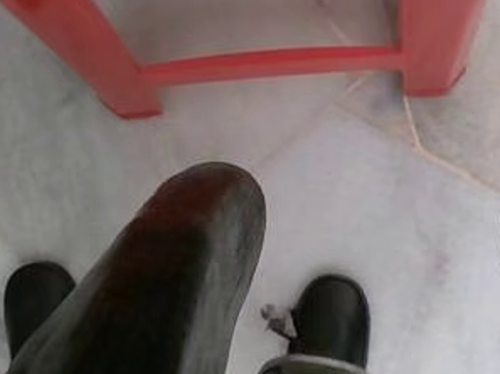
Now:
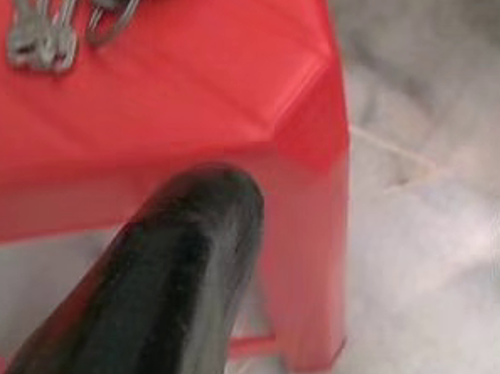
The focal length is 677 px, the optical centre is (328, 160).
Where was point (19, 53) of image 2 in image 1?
out of view
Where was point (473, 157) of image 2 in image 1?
out of view
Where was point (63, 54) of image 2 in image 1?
out of view
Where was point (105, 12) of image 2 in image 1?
out of view
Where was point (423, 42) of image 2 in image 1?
out of view
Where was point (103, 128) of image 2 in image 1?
out of view
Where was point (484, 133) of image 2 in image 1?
out of view
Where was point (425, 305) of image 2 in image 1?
out of view
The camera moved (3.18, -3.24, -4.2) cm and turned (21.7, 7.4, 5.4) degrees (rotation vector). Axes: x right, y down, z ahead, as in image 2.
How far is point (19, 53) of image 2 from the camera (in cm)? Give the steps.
Match in image 1: out of view, so can't triangulate
Depth by eye: about 26.9 cm
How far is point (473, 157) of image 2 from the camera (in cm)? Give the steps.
Match in image 1: out of view, so can't triangulate
Depth by eye: about 79.0 cm
